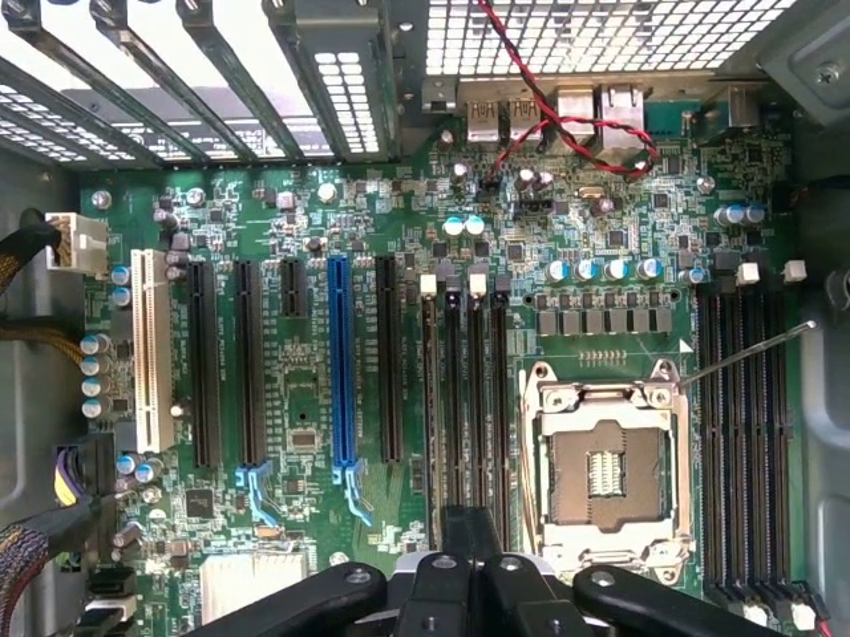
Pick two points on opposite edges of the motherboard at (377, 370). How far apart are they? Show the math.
Real size ~ 31.5 cm
Edges: (86, 373), (797, 366)
Size in the image = sqrt((797 - 86)**2 + (373 - 366)**2) = 711 px
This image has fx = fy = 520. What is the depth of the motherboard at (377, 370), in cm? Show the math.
Depth = focal length * real size / size in the image = 520 * 31.5 / 711 = 23.0 cm
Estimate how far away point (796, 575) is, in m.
0.232
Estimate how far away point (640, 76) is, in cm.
19.8
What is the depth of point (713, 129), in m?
0.221
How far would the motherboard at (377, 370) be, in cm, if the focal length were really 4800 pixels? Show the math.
Depth = focal length * real size / size in the image = 4800 * 31.5 / 711 = 212.7 cm
